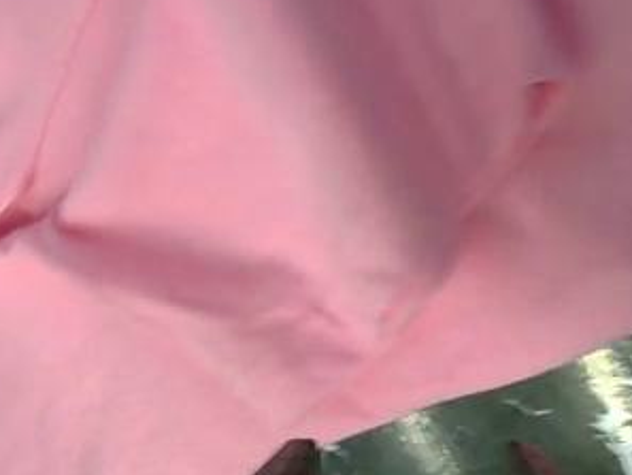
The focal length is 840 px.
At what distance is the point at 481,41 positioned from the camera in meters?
0.184

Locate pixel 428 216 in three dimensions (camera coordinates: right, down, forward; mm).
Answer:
(25, -4, 181)

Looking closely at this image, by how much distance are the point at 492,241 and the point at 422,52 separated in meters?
0.048

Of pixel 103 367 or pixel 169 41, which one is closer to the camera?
pixel 169 41

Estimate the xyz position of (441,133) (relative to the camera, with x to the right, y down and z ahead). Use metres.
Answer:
(0.028, -0.023, 0.190)

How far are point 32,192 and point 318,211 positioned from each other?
4.91 inches

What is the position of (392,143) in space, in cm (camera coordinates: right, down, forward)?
(1.7, -2.0, 18.1)

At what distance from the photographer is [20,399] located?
34.7cm

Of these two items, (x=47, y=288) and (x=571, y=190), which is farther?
(x=47, y=288)

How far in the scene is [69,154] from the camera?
27.3 cm

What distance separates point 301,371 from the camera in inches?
9.84

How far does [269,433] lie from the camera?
0.920 ft

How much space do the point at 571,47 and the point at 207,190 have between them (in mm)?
109

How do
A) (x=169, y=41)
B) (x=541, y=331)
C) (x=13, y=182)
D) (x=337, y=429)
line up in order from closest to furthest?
1. (x=541, y=331)
2. (x=169, y=41)
3. (x=337, y=429)
4. (x=13, y=182)

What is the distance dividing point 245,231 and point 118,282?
4.8 centimetres

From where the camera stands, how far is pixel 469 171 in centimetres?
19.3

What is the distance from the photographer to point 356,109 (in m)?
0.181

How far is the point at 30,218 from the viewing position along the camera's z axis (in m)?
0.294

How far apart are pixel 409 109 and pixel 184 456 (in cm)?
18.1

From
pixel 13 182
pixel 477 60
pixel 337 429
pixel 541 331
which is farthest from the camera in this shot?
pixel 13 182

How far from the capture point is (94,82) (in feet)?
0.840

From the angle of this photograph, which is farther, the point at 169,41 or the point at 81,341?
the point at 81,341

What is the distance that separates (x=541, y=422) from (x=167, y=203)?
12.6cm
